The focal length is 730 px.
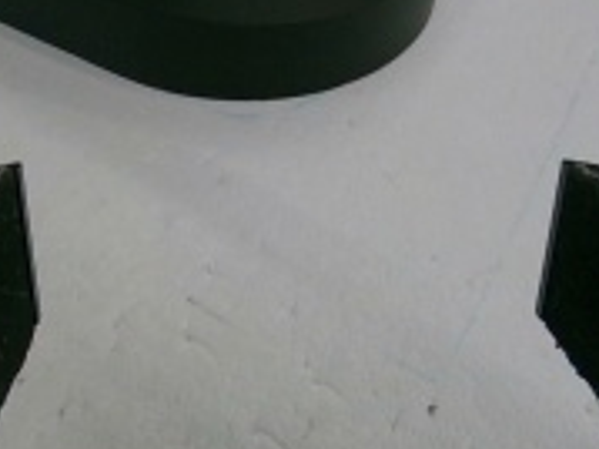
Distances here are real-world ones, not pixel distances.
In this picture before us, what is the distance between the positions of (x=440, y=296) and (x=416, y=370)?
24 millimetres

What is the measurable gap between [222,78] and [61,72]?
0.184ft

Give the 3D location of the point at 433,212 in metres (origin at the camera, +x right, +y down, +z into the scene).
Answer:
(0.038, -0.003, 0.213)

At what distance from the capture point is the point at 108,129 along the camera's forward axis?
0.224 metres

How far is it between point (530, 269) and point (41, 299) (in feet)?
0.428

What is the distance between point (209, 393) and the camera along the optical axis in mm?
170

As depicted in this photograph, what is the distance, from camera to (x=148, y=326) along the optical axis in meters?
0.180

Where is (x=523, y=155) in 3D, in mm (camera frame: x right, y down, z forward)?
(68, -21, 232)

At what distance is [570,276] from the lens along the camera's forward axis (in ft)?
0.332

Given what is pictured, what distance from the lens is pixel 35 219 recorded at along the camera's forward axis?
0.650 ft

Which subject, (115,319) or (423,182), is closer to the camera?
(115,319)

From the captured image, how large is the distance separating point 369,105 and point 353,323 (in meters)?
0.084

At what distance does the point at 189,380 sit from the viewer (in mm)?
171

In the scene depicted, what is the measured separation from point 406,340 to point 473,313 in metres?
0.020

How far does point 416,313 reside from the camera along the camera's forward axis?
190 millimetres

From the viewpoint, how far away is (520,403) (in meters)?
0.176

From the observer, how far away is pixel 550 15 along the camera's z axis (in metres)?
0.282

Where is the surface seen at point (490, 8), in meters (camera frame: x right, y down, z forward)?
(0.070, -0.080, 0.282)

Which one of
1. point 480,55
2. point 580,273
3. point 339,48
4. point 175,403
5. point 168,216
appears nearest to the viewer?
point 580,273

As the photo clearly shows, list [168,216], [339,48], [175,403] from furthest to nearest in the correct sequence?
[339,48]
[168,216]
[175,403]

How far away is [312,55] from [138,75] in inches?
2.25

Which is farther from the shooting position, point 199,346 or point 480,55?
point 480,55

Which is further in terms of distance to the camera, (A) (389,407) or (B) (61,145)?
(B) (61,145)
